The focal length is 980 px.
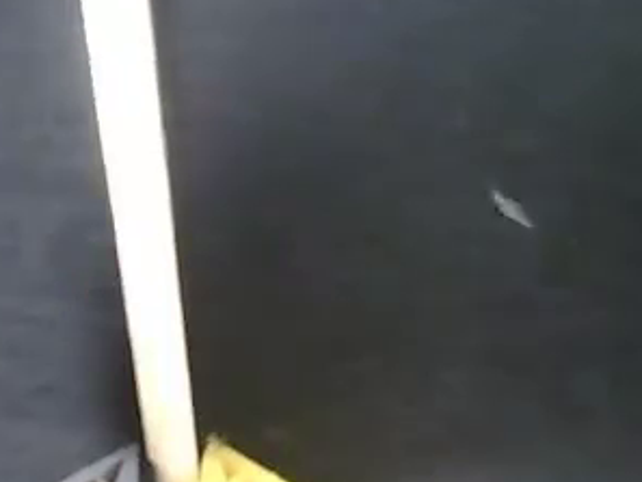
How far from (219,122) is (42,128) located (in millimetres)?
20

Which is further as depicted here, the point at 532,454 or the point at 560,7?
the point at 532,454

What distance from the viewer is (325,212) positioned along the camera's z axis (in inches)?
4.53

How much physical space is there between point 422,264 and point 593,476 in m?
0.040

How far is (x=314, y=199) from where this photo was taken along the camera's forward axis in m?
0.114

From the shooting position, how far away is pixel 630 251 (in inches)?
4.76

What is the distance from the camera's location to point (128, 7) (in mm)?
100

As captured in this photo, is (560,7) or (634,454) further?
(634,454)

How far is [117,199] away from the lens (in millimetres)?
108

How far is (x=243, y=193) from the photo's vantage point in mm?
113

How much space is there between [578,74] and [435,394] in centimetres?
4.2

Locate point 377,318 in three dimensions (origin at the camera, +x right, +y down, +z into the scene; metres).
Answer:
(0.007, 0.010, 0.121)

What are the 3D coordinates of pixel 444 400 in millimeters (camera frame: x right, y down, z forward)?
(16, 20, 127)

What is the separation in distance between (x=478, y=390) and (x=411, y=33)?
4.6 cm

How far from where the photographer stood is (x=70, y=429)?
12.3 cm

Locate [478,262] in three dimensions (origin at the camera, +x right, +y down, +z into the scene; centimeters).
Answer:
(1.9, 0.3, 12.0)

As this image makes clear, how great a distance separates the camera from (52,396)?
120 mm

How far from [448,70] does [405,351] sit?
0.035 metres

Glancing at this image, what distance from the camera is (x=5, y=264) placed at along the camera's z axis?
11.3 centimetres

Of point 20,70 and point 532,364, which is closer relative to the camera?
point 20,70
